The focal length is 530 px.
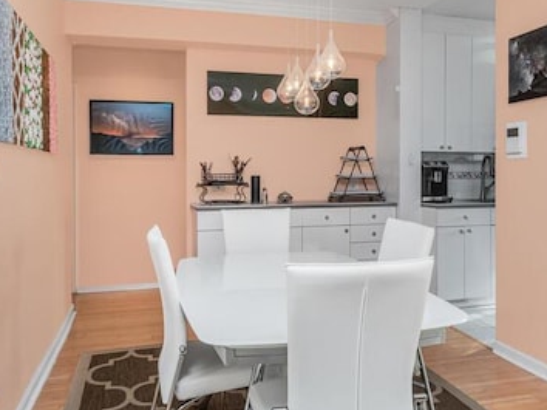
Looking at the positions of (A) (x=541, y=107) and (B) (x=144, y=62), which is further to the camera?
(B) (x=144, y=62)

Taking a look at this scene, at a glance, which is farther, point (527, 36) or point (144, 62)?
point (144, 62)

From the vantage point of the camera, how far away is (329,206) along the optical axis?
466cm

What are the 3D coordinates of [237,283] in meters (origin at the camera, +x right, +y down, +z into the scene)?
(-0.15, 0.34, 2.30)

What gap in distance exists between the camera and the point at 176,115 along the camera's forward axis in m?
5.56

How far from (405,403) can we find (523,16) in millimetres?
2649

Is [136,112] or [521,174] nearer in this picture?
[521,174]

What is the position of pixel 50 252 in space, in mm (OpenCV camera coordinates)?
(-1447, 309, 3591)

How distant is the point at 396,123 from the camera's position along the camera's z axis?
4742 mm

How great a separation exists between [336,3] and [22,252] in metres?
3.28

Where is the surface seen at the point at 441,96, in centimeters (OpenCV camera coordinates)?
(157, -101, 483)

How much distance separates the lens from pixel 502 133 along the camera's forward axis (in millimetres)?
3328

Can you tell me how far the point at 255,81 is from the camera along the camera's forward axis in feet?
16.1

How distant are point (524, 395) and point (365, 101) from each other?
10.4 feet

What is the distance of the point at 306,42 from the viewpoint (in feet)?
15.7

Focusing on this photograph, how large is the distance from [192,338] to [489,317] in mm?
2385

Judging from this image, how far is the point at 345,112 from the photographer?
509 cm

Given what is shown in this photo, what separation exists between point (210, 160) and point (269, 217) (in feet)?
5.39

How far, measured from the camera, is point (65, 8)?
4.27 m

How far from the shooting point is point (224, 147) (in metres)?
4.88

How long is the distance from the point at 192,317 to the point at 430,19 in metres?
4.04
